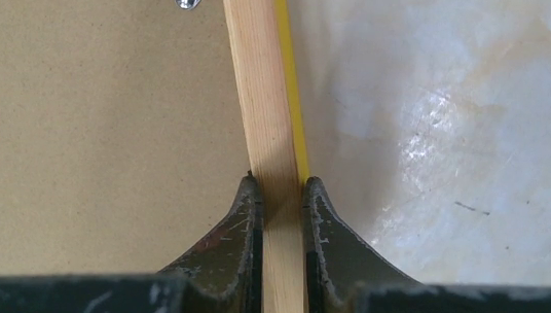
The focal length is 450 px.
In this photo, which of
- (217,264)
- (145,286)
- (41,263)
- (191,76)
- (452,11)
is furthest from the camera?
(41,263)

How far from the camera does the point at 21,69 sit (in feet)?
0.543

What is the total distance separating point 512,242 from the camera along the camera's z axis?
154mm

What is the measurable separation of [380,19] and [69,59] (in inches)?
4.36

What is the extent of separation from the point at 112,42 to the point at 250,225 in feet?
0.311

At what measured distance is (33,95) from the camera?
16.8 centimetres

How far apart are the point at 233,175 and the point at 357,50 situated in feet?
0.210

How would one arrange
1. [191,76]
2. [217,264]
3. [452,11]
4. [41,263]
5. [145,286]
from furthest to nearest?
1. [41,263]
2. [191,76]
3. [452,11]
4. [217,264]
5. [145,286]

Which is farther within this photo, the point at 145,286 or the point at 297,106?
the point at 297,106

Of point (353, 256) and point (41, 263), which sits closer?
point (353, 256)

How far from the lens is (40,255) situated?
0.625ft

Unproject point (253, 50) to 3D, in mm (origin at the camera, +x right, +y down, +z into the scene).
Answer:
(-6, -31, 129)

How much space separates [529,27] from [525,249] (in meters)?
0.077

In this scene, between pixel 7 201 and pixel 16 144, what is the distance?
0.025 meters

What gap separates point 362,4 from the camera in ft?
0.446

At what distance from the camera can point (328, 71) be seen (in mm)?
145

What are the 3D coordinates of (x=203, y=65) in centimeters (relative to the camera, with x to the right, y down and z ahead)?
(-2.5, -3.2, 15.4)

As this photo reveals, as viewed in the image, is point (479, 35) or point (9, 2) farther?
point (9, 2)

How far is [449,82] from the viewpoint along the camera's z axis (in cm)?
13.9

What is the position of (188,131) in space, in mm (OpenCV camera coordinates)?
(-31, -9, 164)

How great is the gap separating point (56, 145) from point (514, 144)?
6.51 inches

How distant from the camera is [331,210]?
0.110 metres

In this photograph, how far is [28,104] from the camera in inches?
6.68
